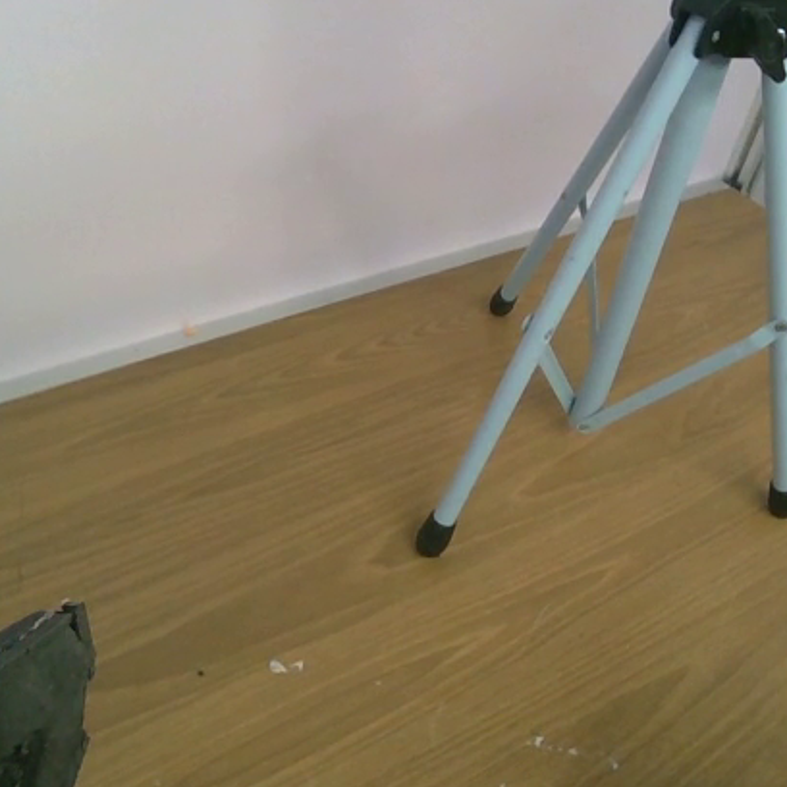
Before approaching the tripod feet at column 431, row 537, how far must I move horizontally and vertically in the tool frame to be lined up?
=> Aligning the claw with the tripod feet at column 431, row 537 in the gripper frame takes 0.003 m to the left and 0.202 m down.
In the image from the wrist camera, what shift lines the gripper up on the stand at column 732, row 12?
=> To aim the arm at the stand at column 732, row 12, jog it 0.121 m to the right and 0.076 m up.
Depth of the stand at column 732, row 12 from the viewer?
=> The camera is separated from the stand at column 732, row 12 by 0.307 m.
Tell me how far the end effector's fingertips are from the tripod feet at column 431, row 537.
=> The distance separating the tripod feet at column 431, row 537 from the fingertips is 0.354 m.
